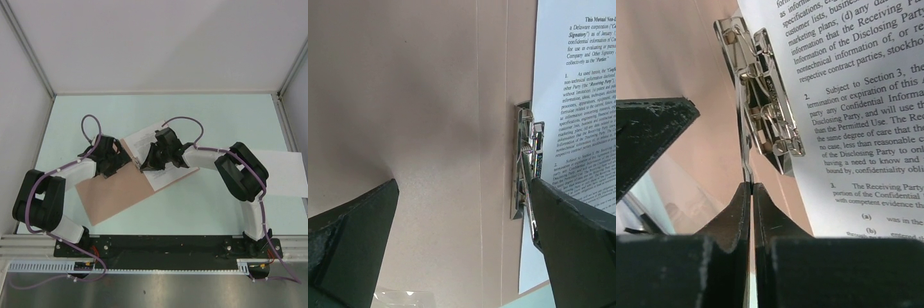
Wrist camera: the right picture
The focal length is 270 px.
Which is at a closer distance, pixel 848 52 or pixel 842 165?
pixel 848 52

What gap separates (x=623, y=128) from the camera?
13.0cm

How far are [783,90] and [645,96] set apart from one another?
19.6 centimetres

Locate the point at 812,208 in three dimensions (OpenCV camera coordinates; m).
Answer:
(0.026, 0.033, 0.169)

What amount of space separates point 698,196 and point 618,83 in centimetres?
17.7

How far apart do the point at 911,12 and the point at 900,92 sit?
2.8 cm

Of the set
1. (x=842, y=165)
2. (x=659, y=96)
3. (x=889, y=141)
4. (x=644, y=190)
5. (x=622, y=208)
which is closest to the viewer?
(x=889, y=141)

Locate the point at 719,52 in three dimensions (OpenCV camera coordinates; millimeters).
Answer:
(-32, -65, 173)

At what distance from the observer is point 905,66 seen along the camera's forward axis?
0.103 metres

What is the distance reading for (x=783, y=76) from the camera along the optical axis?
0.142 m

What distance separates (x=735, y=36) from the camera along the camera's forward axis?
0.147 metres

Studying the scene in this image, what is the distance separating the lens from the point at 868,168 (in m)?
0.131

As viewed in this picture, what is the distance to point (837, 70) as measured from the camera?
0.122 m

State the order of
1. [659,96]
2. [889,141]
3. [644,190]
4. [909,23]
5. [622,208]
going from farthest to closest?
1. [622,208]
2. [644,190]
3. [659,96]
4. [889,141]
5. [909,23]

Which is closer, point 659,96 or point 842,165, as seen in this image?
point 842,165

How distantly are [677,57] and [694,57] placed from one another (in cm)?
2.4

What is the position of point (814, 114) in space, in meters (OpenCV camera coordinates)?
(0.022, -0.020, 0.139)

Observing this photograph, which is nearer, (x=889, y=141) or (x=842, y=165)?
(x=889, y=141)

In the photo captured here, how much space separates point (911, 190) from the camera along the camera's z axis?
0.121 m

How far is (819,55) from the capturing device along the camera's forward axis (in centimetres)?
12.5

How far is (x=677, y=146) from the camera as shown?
272 mm

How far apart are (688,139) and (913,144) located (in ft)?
0.628

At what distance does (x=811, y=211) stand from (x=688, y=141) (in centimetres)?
13.8
